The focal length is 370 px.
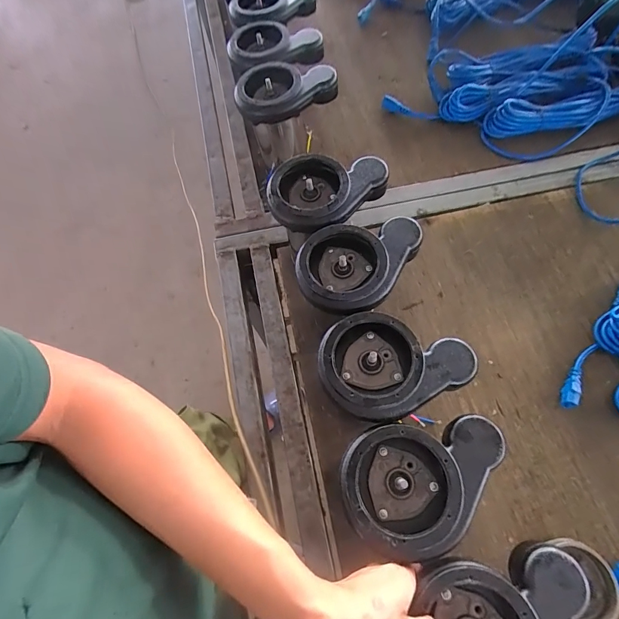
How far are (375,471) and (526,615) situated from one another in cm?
16.0

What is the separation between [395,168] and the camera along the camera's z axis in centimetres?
78.5

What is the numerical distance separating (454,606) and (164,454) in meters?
0.292

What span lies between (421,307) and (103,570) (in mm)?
540

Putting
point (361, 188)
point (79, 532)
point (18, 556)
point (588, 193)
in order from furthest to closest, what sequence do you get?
point (588, 193) > point (361, 188) > point (79, 532) > point (18, 556)

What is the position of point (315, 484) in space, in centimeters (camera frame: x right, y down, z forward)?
(0.8, 25.0, 52.4)

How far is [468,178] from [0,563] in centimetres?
85.1

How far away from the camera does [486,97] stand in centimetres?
78.1

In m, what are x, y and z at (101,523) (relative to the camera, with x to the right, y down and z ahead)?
(-0.150, 0.155, 0.265)

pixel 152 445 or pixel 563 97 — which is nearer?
pixel 152 445

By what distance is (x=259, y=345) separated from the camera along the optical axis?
1.458 metres

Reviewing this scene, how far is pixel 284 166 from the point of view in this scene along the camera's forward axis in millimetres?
524

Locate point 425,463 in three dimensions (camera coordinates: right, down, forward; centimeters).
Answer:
(12.1, 16.1, 38.1)

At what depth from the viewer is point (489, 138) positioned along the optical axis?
0.790 m

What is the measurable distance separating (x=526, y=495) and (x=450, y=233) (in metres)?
0.444

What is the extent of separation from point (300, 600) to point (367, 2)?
1.357 metres

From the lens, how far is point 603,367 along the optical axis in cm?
56.8

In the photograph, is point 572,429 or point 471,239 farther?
point 471,239

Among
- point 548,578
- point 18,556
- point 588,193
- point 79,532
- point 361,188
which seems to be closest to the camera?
point 18,556

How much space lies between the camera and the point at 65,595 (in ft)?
0.725

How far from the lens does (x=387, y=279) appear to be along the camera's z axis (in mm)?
443

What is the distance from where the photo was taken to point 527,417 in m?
0.551

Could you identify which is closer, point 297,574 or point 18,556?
point 18,556
